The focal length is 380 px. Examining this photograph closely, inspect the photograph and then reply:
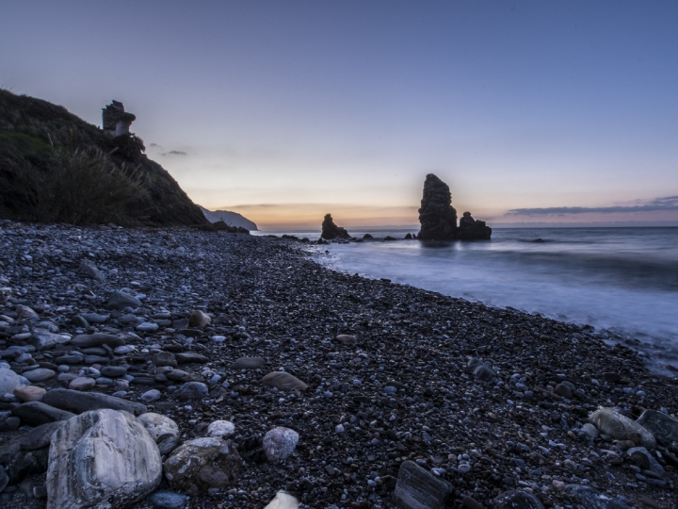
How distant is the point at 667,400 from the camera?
391 cm

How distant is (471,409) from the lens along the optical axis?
3.38 m

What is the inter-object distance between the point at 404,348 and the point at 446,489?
2.93 m

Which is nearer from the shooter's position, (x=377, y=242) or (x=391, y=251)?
(x=391, y=251)

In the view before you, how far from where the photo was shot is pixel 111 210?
58.0 ft

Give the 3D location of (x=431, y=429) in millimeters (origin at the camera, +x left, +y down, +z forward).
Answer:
(-746, 1383, 2923)

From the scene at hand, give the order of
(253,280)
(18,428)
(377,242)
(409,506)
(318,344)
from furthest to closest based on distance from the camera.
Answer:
(377,242) → (253,280) → (318,344) → (18,428) → (409,506)

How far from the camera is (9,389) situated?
115 inches

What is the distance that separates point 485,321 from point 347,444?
196 inches

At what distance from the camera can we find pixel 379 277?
49.5ft

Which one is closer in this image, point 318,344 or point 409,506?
point 409,506

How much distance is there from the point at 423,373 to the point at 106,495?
3043 mm

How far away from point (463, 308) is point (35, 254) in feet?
27.3

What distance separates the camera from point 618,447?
2817 mm

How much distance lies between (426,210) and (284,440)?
5747cm

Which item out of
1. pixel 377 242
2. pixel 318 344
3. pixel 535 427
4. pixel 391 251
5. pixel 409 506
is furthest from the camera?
pixel 377 242

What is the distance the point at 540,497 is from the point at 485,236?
5694 centimetres

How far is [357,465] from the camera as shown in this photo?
8.06ft

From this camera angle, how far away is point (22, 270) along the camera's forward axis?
6.60 m

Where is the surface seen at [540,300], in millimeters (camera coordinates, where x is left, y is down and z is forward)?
(-5678, 1292, 10041)

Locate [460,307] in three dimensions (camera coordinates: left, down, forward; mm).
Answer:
(-2723, 1181, 8091)

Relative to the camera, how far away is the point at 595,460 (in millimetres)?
2669

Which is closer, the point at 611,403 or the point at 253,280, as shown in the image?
the point at 611,403
